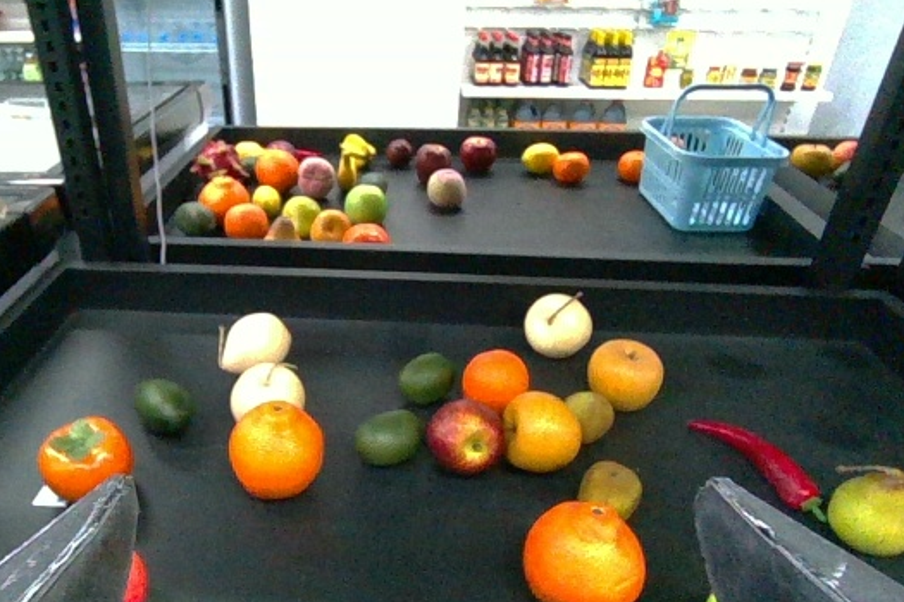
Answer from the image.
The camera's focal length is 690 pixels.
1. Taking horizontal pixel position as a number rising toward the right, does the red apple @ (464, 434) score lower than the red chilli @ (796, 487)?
yes
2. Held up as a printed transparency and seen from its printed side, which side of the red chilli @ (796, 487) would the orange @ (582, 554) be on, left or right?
left
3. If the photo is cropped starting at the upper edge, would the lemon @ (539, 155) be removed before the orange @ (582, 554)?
yes
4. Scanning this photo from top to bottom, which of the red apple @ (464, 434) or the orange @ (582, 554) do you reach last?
the orange
